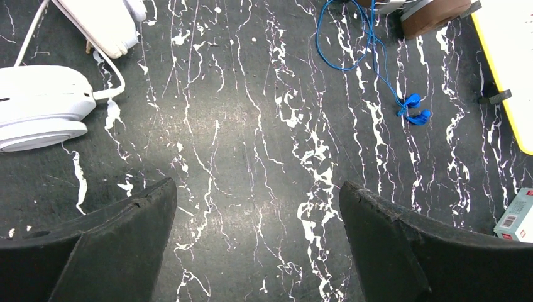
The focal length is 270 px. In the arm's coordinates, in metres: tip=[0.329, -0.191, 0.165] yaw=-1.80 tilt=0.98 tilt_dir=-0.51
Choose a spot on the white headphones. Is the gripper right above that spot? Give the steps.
White headphones: pixel (43, 110)
Where the gripper would land: (204, 175)
Offset right in the image ≈ -0.121 m
Offset up in the image ≈ 0.048 m
Image right, in the arm's axes = (cos(yaw), sin(yaw)) = (cos(-1.80), sin(-1.80)) = (-0.227, -0.974)
Image up, in the arm's axes = (-sin(yaw), cos(yaw)) = (0.974, -0.227)
Move = offset right × image right + offset up × image up = -0.121 × (-0.227, -0.974) + 0.048 × (0.974, -0.227) = (0.074, 0.107) m
New position = tip + move = (0.329, -0.191) + (0.074, 0.107) = (0.403, -0.084) m
Distance to move = √(0.074² + 0.107²) = 0.130 m
Lined up (within 0.02 m)? 0.130 ≥ 0.02, so no
